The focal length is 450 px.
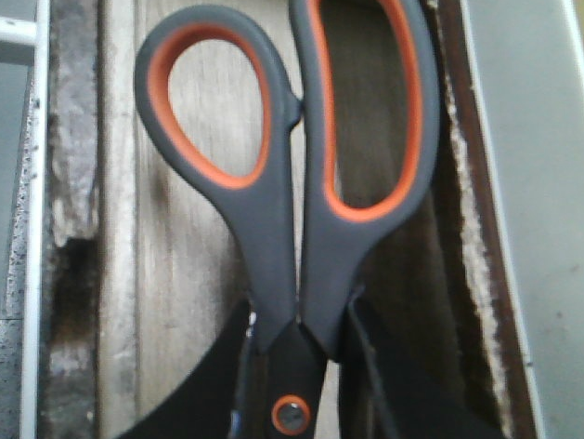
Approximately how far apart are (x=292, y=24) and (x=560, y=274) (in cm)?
8.5

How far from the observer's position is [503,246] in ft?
0.370

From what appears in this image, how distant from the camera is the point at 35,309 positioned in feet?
0.328

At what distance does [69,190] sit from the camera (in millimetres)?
91

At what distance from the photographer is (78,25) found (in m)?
0.100

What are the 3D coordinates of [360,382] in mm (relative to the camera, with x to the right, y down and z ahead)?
(12, 27, 77)

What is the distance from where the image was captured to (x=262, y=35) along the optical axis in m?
0.107

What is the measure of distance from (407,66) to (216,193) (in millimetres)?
57

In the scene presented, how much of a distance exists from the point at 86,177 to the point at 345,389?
6.5 cm

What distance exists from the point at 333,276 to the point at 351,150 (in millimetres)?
100

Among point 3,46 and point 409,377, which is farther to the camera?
point 3,46

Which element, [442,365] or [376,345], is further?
[442,365]

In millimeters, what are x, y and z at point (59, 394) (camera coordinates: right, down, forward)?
(-48, 36, 96)

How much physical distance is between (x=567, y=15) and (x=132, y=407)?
137mm

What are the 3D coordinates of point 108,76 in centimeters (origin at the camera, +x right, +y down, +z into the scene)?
(-4.5, -3.5, 11.3)

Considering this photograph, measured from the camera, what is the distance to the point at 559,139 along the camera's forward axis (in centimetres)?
10.2

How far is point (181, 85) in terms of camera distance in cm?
17.9

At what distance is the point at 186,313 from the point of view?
0.159 meters

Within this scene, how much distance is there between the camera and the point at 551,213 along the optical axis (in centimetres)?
10.3

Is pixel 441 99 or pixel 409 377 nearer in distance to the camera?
pixel 409 377

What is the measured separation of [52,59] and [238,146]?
89 mm
